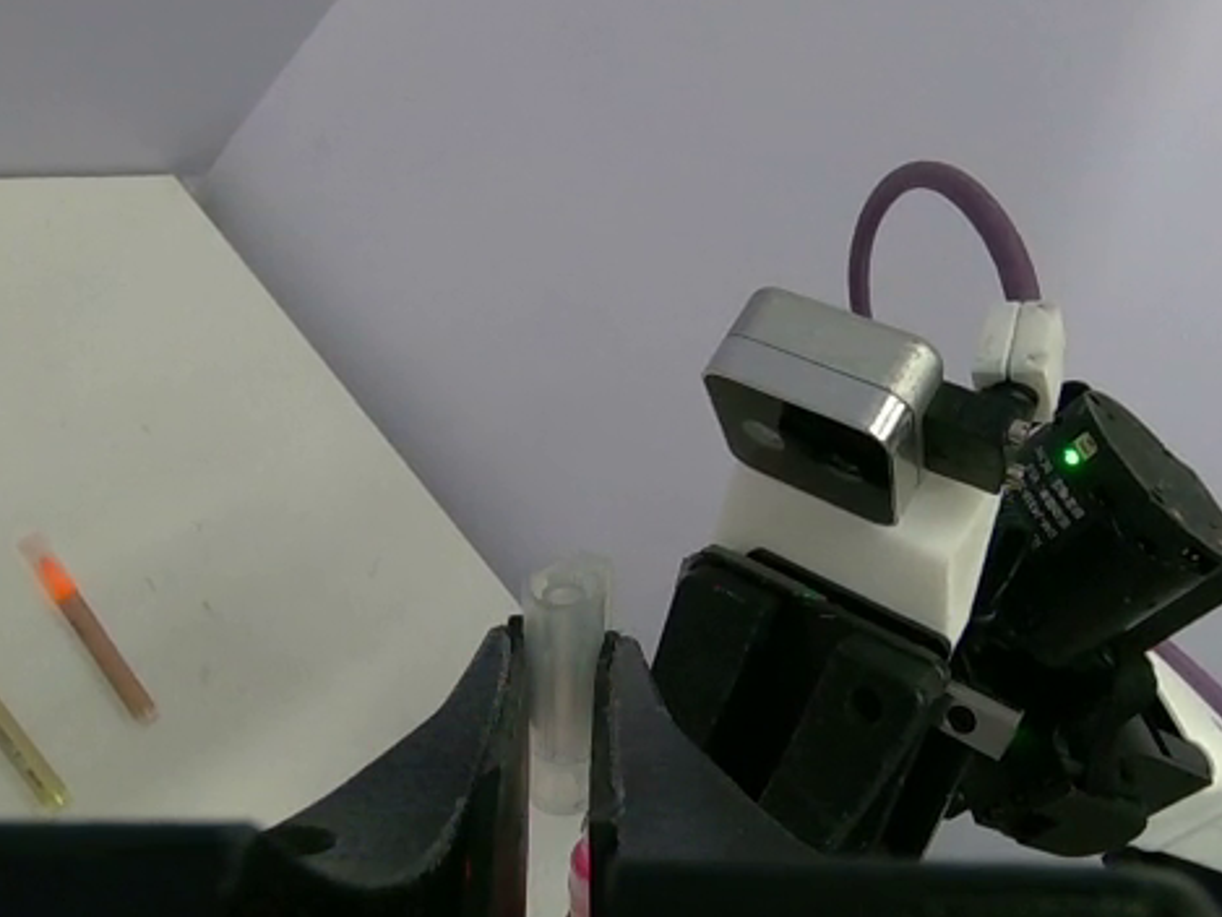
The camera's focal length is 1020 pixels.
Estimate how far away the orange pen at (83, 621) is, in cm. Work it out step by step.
Real size ≈ 11.9 cm
Edges: (29, 540), (149, 720)
Size in the image = sqrt((149 - 29)^2 + (720 - 540)^2) = 216 px
Depth = focal length * real size / size in the image = 1020 * 11.9 / 216 = 56.2 cm
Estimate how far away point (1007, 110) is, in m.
0.672
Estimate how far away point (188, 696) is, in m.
0.575
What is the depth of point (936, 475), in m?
0.214
